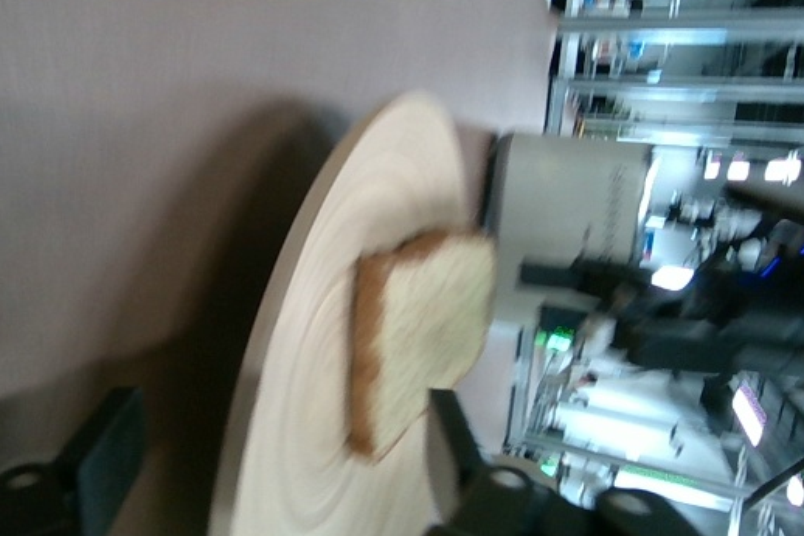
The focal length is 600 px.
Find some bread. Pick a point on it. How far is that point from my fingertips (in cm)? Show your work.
Where the fingertips would meet: pixel (283, 434), depth ≈ 16.4 cm
Bread: pixel (426, 325), depth ≈ 34.6 cm
Ahead = object depth - fingertip depth = 34.6 - 16.4 = 18.2 cm
Right of the fingertips ≈ 7.0 cm
Down from the fingertips ≈ 0.6 cm
Straight-line distance = √(ahead² + right² + down²) = √(18.2² + 7.0² + 0.6²) = 19.5 cm
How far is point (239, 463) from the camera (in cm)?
16.2
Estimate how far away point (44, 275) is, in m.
0.149
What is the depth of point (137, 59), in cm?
17.1
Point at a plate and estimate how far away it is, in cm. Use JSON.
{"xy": [348, 232], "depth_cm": 27.0}
